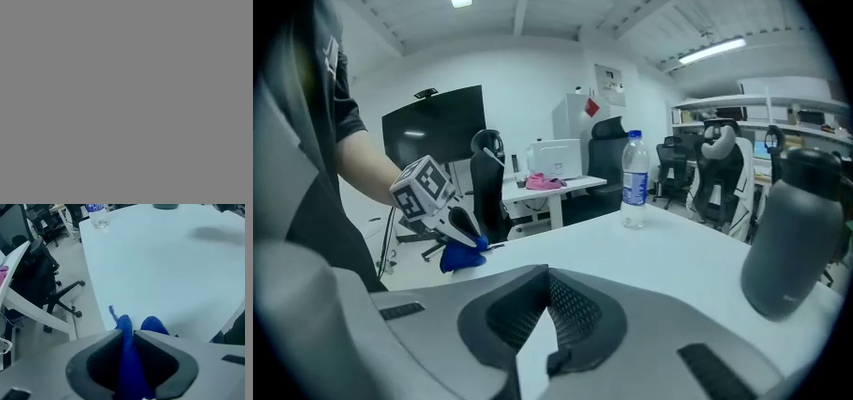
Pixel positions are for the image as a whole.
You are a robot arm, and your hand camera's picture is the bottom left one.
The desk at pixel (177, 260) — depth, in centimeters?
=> 17.7 centimeters
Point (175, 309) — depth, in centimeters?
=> 14.2 centimeters
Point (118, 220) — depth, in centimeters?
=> 30.8 centimeters
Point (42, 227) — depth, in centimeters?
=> 140.7 centimeters
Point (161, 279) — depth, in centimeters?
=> 16.6 centimeters
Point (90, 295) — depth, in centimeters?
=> 111.2 centimeters
